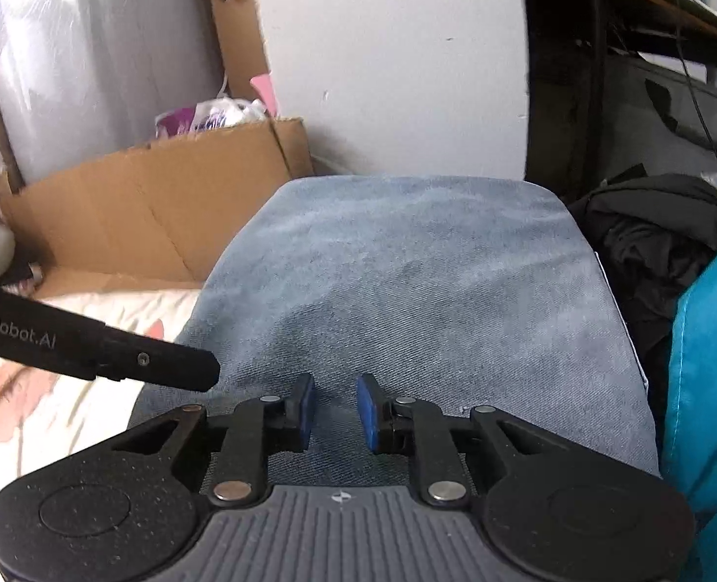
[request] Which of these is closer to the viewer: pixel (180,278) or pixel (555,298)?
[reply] Pretty sure it's pixel (555,298).
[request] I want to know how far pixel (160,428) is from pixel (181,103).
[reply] About 0.679 metres apart.
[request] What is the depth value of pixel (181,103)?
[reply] Looks like 0.562 metres.
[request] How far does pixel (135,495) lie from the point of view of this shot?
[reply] Close to 0.050 metres.
